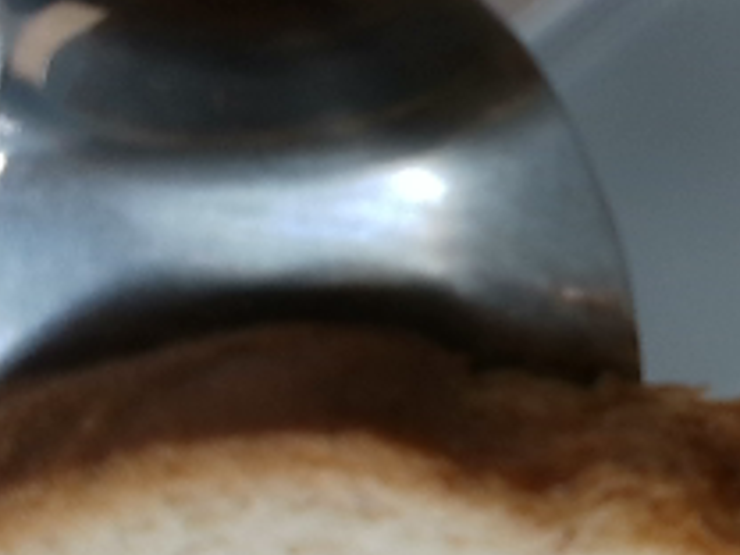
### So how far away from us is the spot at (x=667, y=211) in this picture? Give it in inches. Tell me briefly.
Measured from the camera, the spot at (x=667, y=211) is 7.8 in away.

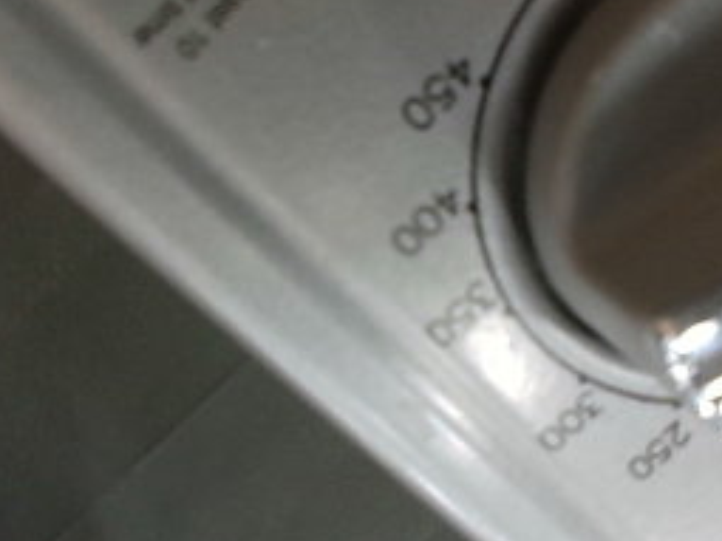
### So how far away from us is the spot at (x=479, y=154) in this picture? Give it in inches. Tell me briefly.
Measured from the camera, the spot at (x=479, y=154) is 2.6 in away.

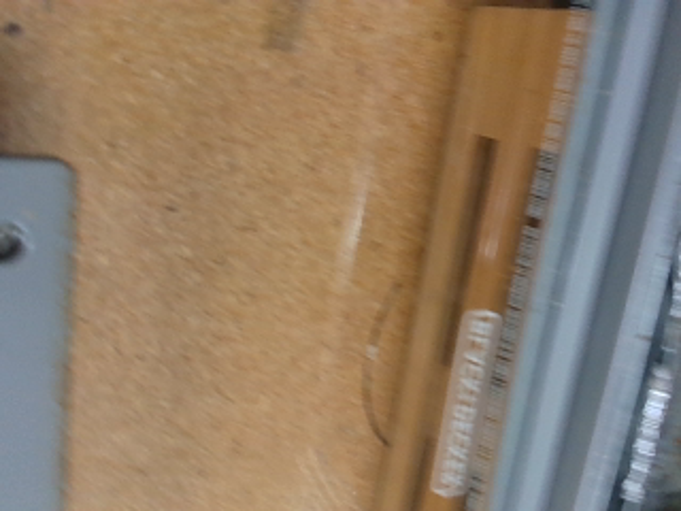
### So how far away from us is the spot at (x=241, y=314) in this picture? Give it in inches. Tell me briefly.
Measured from the camera, the spot at (x=241, y=314) is 8.5 in away.

